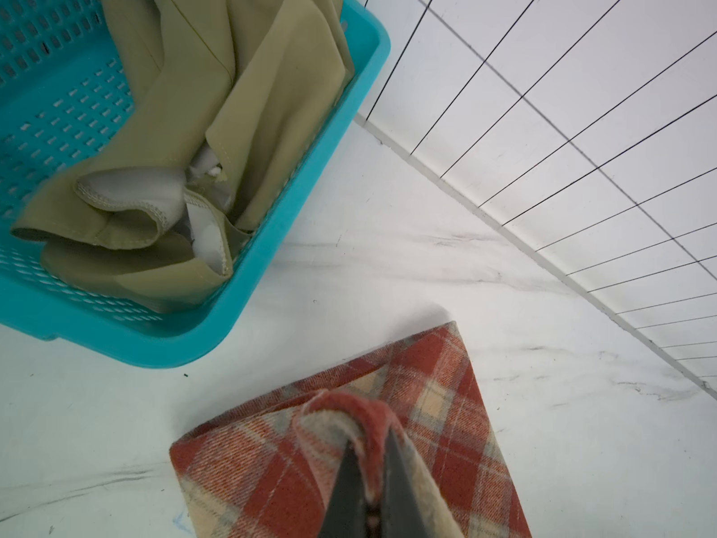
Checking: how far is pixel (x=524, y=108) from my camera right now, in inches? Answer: about 13.3 inches
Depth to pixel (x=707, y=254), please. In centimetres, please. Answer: about 38.9 centimetres
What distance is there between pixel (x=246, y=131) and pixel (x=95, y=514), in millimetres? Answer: about 253 millimetres
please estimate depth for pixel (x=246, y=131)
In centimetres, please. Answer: about 20.7 centimetres
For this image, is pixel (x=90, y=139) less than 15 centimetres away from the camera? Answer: no
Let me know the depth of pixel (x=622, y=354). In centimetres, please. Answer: about 50.1 centimetres
